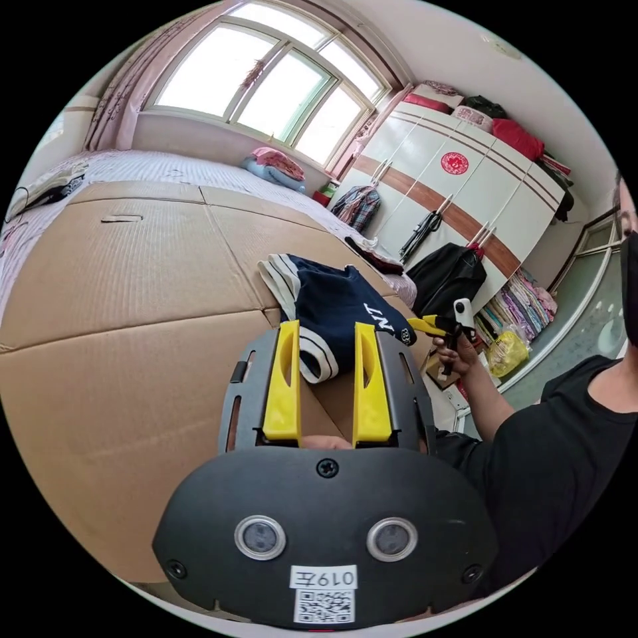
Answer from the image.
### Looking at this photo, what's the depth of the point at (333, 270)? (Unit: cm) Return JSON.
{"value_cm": 59.1}

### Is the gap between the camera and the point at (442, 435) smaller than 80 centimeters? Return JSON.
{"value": true}

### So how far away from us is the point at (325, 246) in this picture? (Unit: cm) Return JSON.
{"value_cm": 87.0}

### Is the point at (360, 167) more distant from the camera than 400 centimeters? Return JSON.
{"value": false}

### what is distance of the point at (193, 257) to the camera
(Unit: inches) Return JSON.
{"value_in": 13.3}

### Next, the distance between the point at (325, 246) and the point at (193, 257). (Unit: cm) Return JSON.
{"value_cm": 65.1}

